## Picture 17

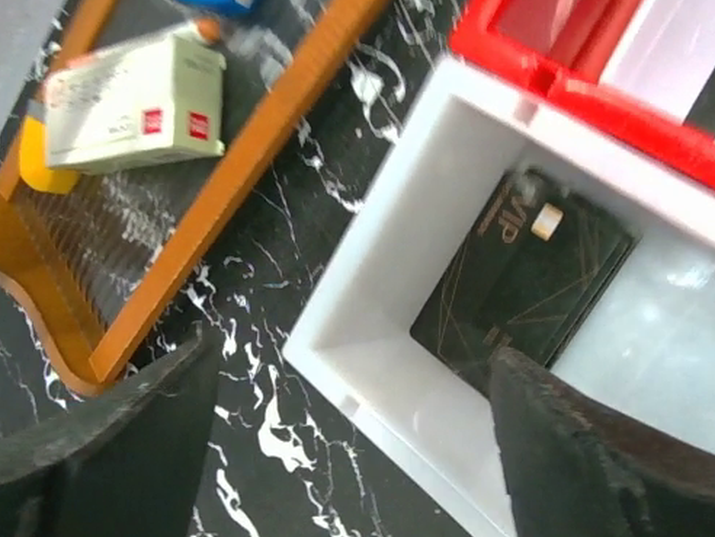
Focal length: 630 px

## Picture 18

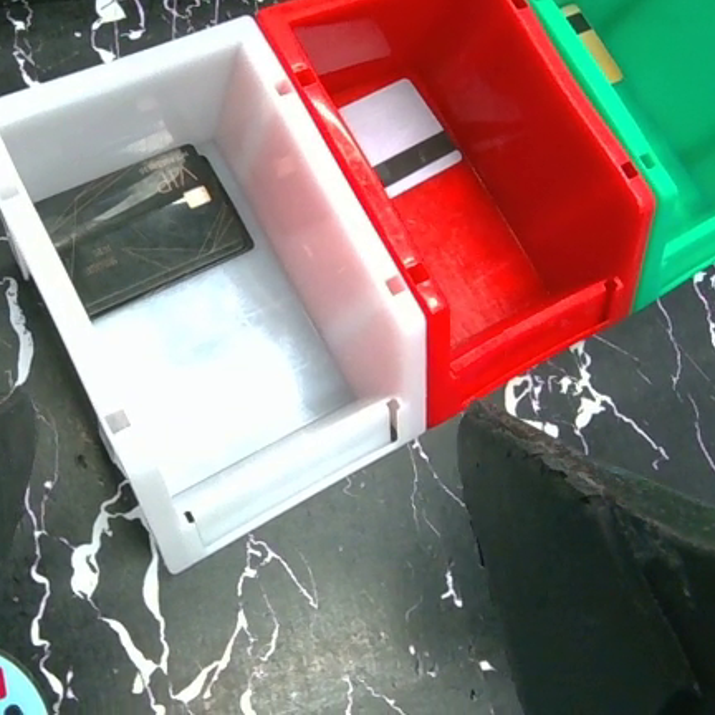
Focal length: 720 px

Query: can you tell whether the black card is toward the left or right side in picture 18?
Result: left
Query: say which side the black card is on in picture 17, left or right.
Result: right
